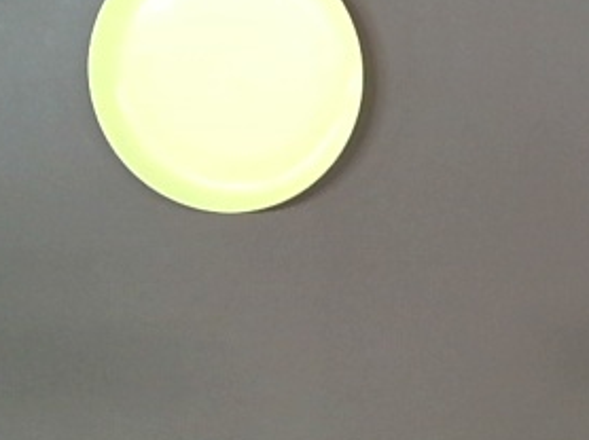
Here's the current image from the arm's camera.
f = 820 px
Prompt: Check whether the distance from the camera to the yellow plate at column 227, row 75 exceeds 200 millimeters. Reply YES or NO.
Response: YES.

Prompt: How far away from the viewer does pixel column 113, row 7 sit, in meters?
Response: About 0.562 meters.

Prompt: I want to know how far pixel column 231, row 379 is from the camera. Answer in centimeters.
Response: About 61.1 centimeters.

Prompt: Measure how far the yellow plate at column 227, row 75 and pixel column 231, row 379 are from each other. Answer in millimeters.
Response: About 219 millimeters.

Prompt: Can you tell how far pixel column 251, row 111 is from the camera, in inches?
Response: About 22.3 inches.

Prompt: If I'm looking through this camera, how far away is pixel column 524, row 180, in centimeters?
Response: About 54.2 centimeters.

